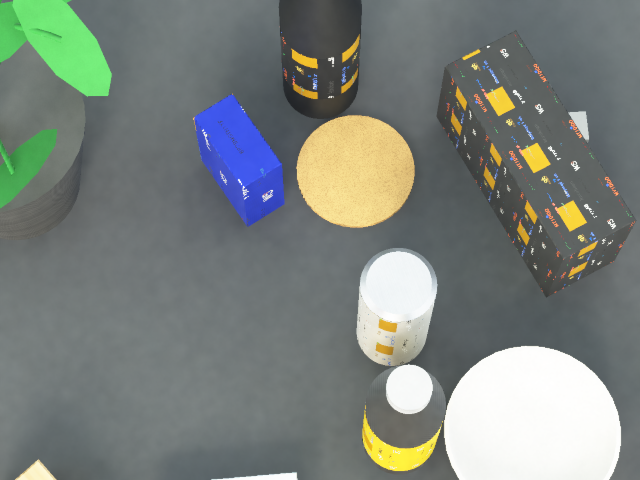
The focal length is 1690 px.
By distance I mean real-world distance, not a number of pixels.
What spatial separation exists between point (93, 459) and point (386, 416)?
252 mm

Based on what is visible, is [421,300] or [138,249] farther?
[138,249]

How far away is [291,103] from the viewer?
1337 mm

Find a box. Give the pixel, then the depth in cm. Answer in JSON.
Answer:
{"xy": [240, 160], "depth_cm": 123.2}

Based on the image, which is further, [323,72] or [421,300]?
[323,72]

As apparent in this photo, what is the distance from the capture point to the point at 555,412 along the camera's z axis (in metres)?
1.261

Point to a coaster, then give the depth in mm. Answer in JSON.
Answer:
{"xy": [355, 171], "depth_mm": 1321}

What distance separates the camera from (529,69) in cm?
124.4

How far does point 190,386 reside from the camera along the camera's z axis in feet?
4.174

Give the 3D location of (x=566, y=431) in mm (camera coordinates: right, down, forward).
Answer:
(183, 142, 1257)

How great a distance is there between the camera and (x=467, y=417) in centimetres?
125.1

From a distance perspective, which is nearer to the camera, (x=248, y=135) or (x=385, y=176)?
(x=248, y=135)

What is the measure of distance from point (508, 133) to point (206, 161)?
0.784 ft

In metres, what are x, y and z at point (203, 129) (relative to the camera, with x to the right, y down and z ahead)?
(-0.085, -0.081, 1.240)

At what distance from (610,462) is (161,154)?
419 mm

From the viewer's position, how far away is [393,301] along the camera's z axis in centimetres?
115.3

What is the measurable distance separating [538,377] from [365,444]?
141 mm

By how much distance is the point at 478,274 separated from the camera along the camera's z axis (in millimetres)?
1299

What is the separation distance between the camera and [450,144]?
52.46 inches
